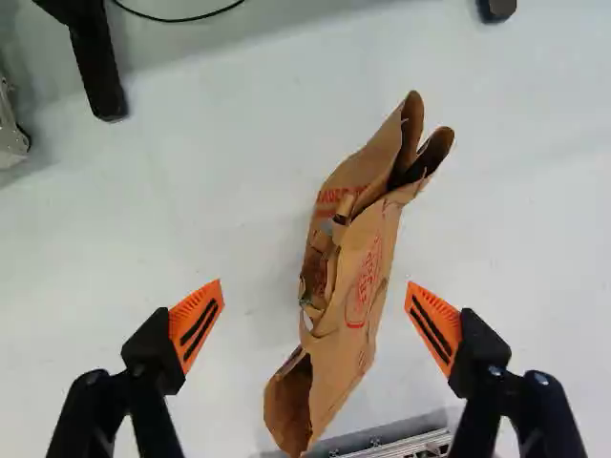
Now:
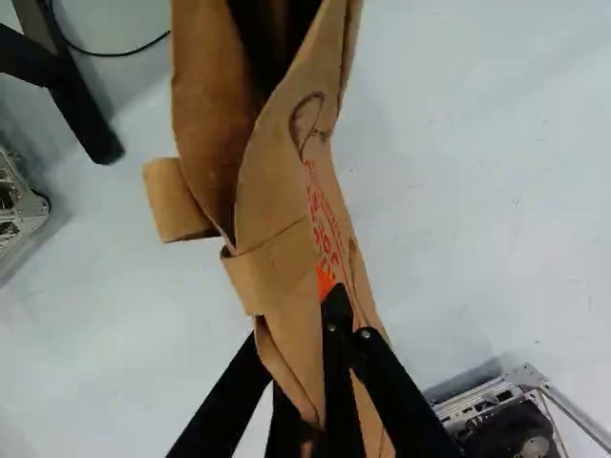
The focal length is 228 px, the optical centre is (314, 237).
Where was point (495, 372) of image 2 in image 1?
[441, 423]
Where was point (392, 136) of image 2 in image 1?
hidden
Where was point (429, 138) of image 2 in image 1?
[431, 188]
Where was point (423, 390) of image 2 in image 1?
[370, 428]
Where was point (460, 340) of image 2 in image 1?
[416, 384]
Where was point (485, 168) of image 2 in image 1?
[474, 228]
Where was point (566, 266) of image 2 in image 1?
[524, 336]
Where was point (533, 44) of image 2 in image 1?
[540, 130]
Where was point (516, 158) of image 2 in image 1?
[503, 227]
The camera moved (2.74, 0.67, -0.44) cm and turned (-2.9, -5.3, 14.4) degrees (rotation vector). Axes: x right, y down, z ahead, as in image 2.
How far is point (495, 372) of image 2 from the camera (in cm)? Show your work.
In image 1: (441, 423)
Lens distortion: small
With the camera's turn undone = (441, 423) rotated by (2.9, 5.3, -14.4) degrees = (508, 376)
Disparity in x = 508 - 495 = 13 px
Pixels from centre = 508 - 314 = 194 px
Depth = (focal length * move right - pixels from centre * move ahead) / disparity = (228 * 2.74 - 194 * (-0.44)) / 13 = (624.72 - (-85.36)) / 13 = 710.08 / 13 = 54.6 cm
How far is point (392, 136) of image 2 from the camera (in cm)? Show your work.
In image 1: hidden, so can't triangulate
Depth ~ 50.2 cm
